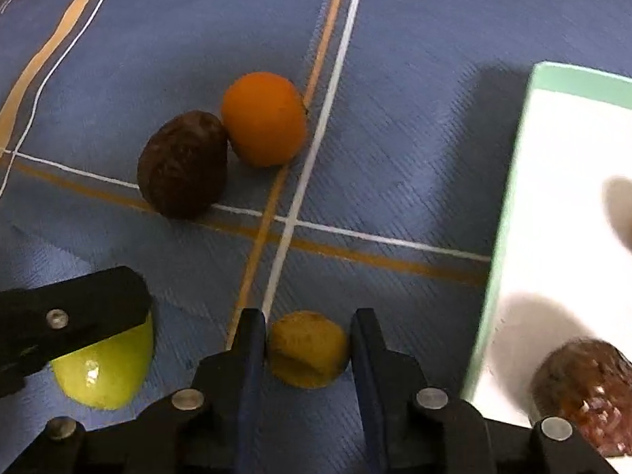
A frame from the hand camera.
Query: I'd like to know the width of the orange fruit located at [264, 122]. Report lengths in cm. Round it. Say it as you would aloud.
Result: Three centimetres.
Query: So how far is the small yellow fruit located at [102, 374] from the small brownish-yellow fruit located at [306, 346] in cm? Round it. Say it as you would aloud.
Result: Seven centimetres.
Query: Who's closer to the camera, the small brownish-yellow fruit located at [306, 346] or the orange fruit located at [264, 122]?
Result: The small brownish-yellow fruit.
